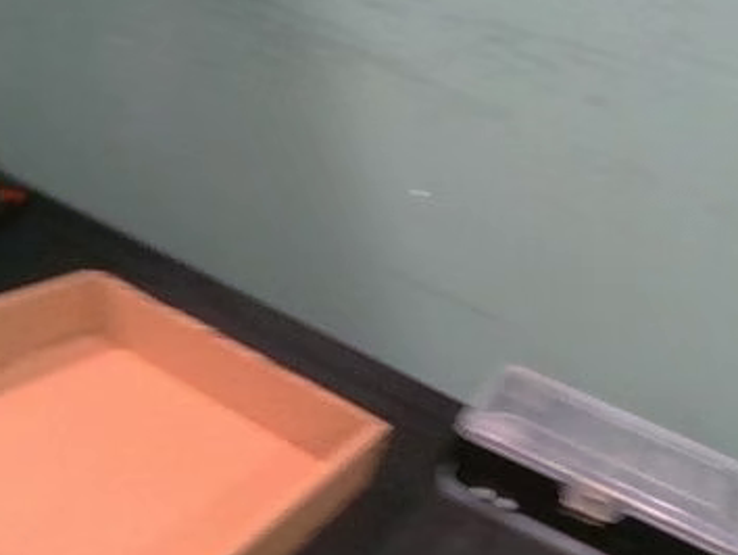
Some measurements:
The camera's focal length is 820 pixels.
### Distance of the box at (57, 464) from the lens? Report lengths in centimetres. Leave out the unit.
38.1

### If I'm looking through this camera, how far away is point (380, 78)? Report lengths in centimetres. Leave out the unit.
80.8

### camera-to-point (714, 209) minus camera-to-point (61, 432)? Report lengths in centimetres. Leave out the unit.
29.0

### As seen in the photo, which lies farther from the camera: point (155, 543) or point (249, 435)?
point (249, 435)

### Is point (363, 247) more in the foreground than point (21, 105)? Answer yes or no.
yes

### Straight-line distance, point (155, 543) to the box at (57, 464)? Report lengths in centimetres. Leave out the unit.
6.7

